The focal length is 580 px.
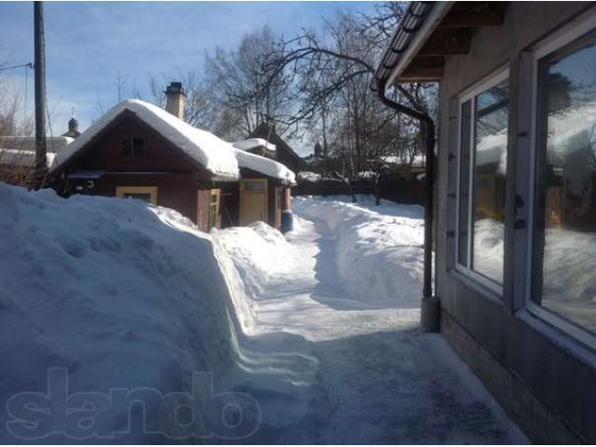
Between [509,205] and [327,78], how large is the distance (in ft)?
28.5

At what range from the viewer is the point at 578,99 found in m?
3.37

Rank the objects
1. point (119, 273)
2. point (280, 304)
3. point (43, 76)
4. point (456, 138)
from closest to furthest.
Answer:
point (119, 273)
point (456, 138)
point (280, 304)
point (43, 76)

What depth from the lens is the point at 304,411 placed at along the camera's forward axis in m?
4.04

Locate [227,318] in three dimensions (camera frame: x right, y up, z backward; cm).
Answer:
(-67, -91, -550)

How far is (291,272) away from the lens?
1266 centimetres

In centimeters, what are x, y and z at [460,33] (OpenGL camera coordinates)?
(150, 176, -532)

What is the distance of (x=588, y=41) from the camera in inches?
126

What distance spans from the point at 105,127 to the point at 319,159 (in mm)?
38027

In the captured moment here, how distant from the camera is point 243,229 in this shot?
1605cm

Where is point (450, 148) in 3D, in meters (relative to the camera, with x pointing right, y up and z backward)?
(1.66, 0.82, -6.30)

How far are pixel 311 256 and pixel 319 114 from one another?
5028mm

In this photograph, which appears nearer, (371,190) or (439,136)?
(439,136)

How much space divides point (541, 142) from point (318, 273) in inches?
349

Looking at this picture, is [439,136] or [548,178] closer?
[548,178]

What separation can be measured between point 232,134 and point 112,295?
5067cm

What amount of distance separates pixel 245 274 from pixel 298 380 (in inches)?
207

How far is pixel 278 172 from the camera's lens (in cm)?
2055

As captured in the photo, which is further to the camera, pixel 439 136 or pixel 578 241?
pixel 439 136

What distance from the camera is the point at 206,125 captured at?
51.8m

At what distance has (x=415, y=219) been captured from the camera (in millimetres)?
29453

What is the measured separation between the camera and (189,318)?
4.25 meters

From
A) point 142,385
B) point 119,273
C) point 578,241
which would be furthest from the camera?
point 119,273
